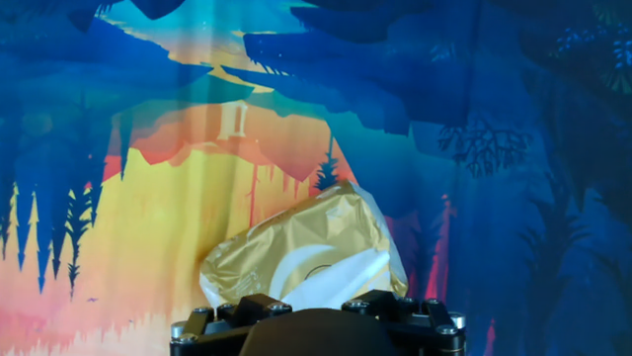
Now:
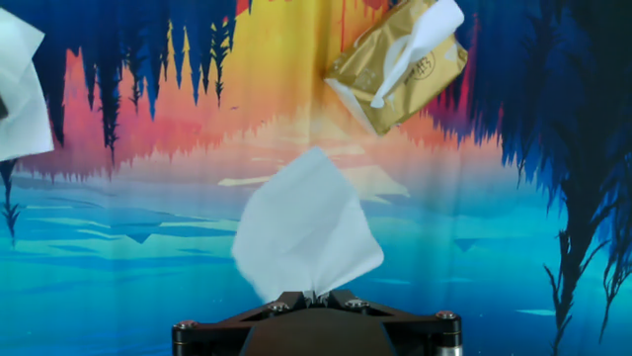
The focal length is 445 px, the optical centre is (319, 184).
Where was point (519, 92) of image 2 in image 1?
[519, 305]
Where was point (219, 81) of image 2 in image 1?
[74, 263]
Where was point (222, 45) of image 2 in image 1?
[82, 218]
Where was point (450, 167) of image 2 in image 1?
out of view
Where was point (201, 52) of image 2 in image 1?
[54, 226]
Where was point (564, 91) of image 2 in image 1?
[591, 308]
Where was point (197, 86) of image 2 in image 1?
[45, 268]
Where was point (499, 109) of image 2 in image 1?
[486, 327]
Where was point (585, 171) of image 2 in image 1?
out of view
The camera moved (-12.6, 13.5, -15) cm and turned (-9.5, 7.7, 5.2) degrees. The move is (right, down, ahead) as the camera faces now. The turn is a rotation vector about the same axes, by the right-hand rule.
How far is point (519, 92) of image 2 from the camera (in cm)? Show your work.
In image 1: (519, 305)
Lens distortion: small
With the camera's turn undone = (519, 305) rotated by (9.5, -7.7, -5.2) degrees = (453, 210)
Shift in y = 210 - 92 = 118 px
Pixels from centre = 210 - 184 = 26 px
Depth = (focal length · move down - pixels from centre · move ahead) / shift = (445 · 13.5 - 26 · (-15)) / 118 = (6007.5 - (-390)) / 118 = 6397.5 / 118 = 54.2 cm
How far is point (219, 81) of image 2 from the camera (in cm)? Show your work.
In image 1: (74, 263)
Lens distortion: small
With the camera's turn undone = (74, 263) rotated by (9.5, -7.7, -5.2) degrees = (1, 218)
Shift in x = 1 - 219 = -218 px
Pixels from centre = 1 - 319 = -318 px
Depth = (focal length · move right - pixels from centre · move ahead) / shift = (445 · (-12.6) - (-318) · (-15)) / (-218) = (-5607 - 4770) / (-218) = -10377 / (-218) = 47.6 cm
